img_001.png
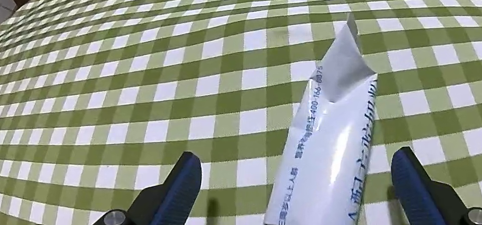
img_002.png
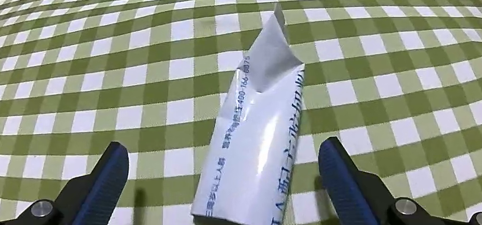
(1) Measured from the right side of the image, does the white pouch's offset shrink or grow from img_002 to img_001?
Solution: shrink
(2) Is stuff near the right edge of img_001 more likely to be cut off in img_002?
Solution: no
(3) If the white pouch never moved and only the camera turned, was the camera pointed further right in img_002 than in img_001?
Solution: yes
